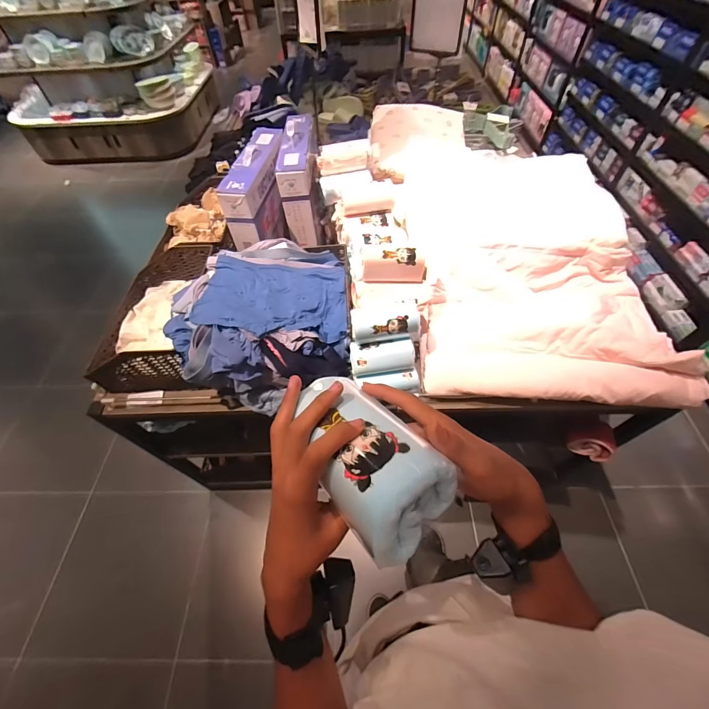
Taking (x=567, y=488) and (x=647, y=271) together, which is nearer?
(x=567, y=488)

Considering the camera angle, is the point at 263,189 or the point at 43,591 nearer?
the point at 263,189

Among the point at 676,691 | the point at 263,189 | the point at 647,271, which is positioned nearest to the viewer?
the point at 676,691

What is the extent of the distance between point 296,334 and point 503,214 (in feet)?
2.769

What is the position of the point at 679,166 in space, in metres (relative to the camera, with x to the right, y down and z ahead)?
(1.779, -1.035, 1.846)

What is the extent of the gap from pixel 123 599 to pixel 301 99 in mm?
2749

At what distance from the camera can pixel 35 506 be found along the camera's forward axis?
1.575 metres

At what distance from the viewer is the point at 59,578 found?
145.1cm

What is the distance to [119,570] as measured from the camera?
4.972 ft

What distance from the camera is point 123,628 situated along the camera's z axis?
1.415 m

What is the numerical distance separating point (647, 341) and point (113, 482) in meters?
2.154

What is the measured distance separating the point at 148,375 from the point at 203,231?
50.8 centimetres

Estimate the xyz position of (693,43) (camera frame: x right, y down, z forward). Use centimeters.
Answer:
(174.9, -160.6, 173.4)

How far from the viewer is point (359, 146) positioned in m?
1.075

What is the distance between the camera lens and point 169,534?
62.91 inches

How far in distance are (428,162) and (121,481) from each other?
6.383 ft

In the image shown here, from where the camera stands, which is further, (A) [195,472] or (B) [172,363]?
(A) [195,472]

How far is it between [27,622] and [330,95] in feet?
9.689

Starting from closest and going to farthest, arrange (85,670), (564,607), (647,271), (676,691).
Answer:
1. (676,691)
2. (564,607)
3. (85,670)
4. (647,271)

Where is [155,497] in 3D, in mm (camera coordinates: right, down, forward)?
(-972, 698, 1633)

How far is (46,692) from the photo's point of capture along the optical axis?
50.31 inches

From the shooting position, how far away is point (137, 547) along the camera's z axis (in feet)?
5.137

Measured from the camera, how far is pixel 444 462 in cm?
25.6
